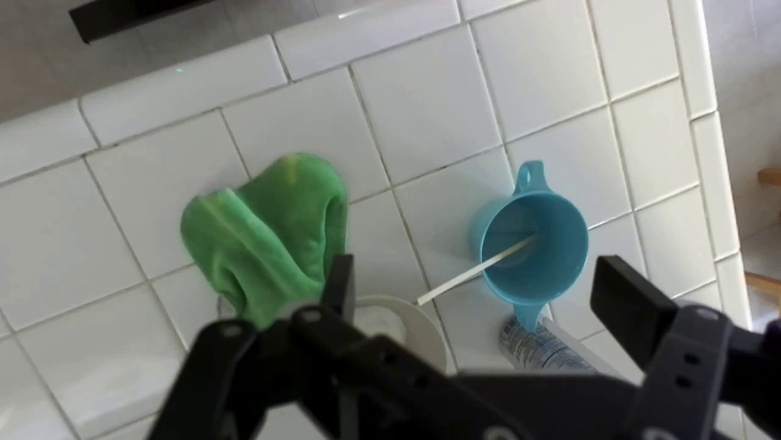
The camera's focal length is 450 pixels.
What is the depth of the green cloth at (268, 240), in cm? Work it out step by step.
True size ≈ 13.5 cm
Opposite edges: (206, 275), (346, 198)
Size in pixels = √((346 − 206)² + (275 − 198)²) = 160 px
Depth = focal length × true size / size in pixels = 450 × 13.5 / 160 = 38.0 cm
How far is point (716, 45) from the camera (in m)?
1.445
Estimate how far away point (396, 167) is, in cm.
40.0
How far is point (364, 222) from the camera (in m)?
0.404
